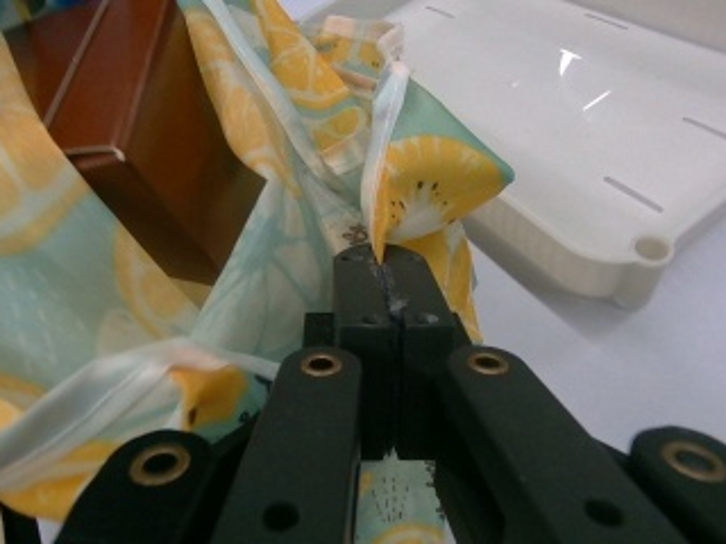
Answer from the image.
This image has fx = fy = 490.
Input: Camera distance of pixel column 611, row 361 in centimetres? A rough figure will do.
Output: Roughly 22 cm.
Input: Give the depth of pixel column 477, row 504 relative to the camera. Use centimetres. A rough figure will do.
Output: 7 cm, roughly.
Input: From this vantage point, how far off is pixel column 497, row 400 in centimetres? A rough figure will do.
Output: Close to 7 cm.
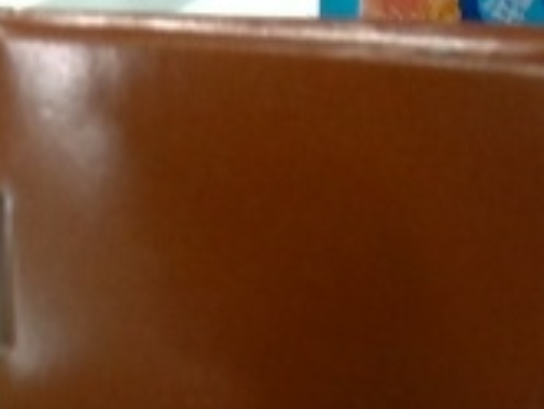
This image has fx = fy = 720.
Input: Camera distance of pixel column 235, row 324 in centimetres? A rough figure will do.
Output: Roughly 6 cm.
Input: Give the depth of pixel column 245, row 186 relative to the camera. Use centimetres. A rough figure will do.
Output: 6 cm, roughly.
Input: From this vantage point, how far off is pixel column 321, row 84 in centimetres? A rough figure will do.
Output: Close to 6 cm.
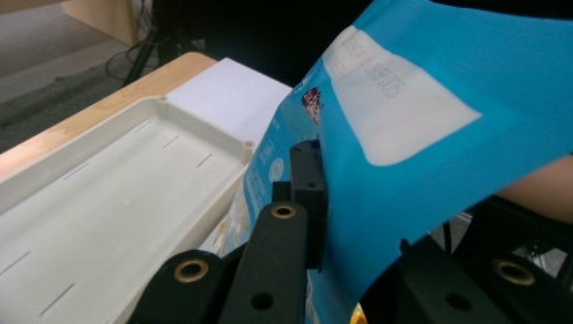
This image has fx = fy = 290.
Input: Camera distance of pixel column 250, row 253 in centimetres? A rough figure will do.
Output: Roughly 6 cm.
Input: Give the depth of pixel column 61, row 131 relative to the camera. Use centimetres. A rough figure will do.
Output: 45 cm, roughly.
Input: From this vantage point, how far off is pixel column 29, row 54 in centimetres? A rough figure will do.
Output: Close to 156 cm.
